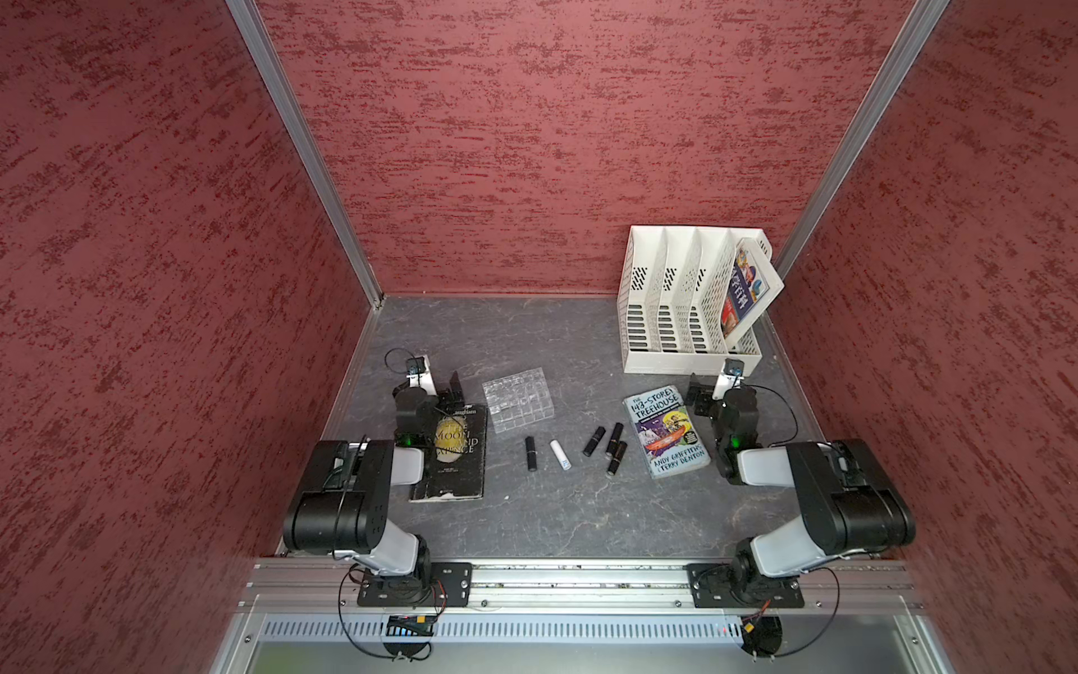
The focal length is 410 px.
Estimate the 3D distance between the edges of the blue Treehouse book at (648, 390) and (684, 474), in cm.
20.5
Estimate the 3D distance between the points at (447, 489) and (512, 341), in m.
0.425
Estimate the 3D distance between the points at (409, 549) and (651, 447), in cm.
53.1
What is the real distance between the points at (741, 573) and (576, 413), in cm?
45.4
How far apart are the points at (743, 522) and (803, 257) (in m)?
0.713
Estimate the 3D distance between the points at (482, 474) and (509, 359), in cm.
32.0
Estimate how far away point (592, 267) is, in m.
1.187
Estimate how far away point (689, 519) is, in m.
0.839
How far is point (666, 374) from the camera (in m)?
1.063
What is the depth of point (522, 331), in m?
1.160
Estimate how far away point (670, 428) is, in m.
0.934
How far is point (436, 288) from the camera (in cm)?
125.8
